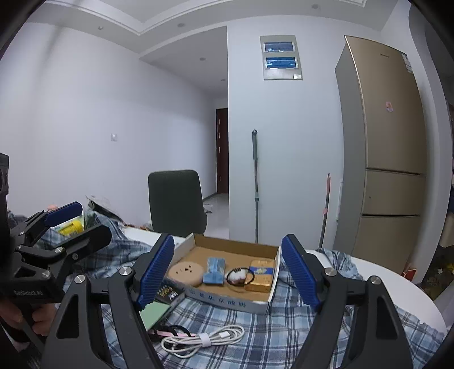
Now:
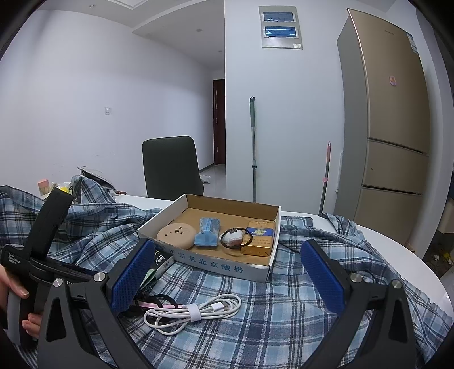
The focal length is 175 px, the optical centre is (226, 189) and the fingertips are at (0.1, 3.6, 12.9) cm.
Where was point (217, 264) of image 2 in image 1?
[224, 300]
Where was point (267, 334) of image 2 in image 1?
[266, 357]
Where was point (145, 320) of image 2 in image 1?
[162, 346]
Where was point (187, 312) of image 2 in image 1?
[199, 339]
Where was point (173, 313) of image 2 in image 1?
[187, 340]
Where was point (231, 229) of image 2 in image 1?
[236, 268]
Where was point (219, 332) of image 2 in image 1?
[226, 355]
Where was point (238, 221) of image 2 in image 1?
[241, 260]
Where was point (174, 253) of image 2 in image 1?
[186, 290]
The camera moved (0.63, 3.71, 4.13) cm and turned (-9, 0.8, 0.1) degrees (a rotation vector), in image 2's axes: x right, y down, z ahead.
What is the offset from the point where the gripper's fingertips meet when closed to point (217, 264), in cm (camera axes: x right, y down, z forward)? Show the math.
Same point in image 1: (224, 300)
Lens distortion: too large to triangulate
Depth ≈ 24.2 cm
Right of the camera ≈ -1.2 cm
Down from the camera ≈ 11.1 cm
From the fingertips = (right, down, depth) - fingertips = (-1.2, 11.1, 24.2) - (0.1, 3.6, 12.9) = (-1.3, 7.5, 11.3) cm
Between the fingers? no
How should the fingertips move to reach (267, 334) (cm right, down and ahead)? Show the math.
Same point in image 1: (266, 357)
Lens distortion: too large to triangulate
Depth ≈ 14.9 cm
Right of the camera ≈ 4.8 cm
Down from the camera ≈ 17.2 cm
From the fingertips = (right, down, depth) - fingertips = (4.8, 17.2, 14.9) - (0.1, 3.6, 12.9) = (4.7, 13.6, 2.0) cm
Between the fingers? no
